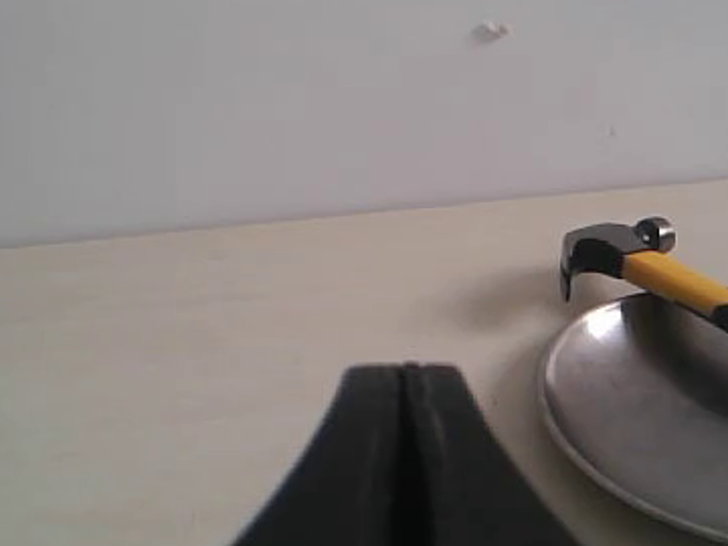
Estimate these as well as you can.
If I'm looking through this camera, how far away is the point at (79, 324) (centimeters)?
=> 58.8 cm
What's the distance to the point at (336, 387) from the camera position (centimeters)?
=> 51.8 cm
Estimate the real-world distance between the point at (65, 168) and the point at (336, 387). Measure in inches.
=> 10.4 in
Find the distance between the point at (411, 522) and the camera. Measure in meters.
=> 0.100 m
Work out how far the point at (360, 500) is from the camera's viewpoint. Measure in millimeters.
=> 87 mm
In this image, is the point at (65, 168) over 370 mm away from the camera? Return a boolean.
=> true
